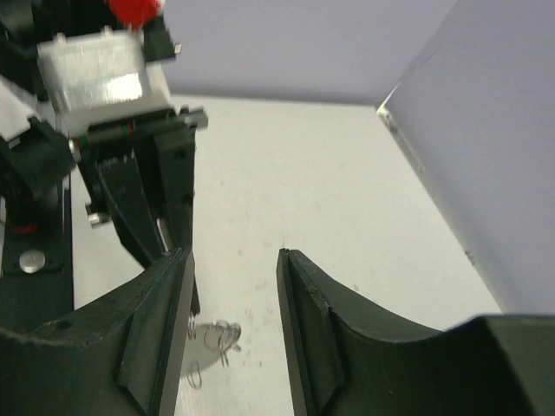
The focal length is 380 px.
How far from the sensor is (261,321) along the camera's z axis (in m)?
0.532

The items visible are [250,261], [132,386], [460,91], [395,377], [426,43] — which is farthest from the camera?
[426,43]

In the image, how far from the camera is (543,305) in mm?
694

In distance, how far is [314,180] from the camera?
2.428 ft

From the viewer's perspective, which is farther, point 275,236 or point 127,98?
point 275,236

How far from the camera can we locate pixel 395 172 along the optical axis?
2.778 ft

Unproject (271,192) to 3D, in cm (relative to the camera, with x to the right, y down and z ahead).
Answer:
(-1.2, -2.7, 68.1)

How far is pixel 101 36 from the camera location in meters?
0.147

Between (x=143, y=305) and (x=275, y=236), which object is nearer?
(x=143, y=305)

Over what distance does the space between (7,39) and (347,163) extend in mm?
655

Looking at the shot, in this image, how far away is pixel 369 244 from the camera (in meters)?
0.695

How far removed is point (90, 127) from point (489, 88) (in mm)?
785

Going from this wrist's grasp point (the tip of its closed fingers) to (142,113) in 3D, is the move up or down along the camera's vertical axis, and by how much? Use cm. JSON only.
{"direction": "up", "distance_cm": 6.3}

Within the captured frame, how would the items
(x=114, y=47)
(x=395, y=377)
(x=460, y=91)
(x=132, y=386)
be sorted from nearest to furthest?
(x=395, y=377) < (x=132, y=386) < (x=114, y=47) < (x=460, y=91)

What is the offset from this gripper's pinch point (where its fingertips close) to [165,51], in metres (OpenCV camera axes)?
(-0.032, -0.087, 0.014)

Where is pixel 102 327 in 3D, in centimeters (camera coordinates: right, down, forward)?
(-3.4, 2.3, 7.0)

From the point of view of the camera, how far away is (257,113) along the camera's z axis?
80.2cm

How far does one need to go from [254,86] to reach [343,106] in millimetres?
240

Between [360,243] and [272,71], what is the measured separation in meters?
0.403

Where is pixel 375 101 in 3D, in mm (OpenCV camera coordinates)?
(249, -272, 990)

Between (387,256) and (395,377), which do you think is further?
(387,256)

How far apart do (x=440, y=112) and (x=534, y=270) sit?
36.9cm

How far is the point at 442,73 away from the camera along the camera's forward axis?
0.843 m

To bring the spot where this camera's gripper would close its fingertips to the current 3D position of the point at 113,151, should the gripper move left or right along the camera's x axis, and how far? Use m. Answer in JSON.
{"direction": "left", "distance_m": 0.068}

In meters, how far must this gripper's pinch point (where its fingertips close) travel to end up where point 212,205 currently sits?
0.478

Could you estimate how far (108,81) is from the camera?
5.95 inches

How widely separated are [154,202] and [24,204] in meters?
0.321
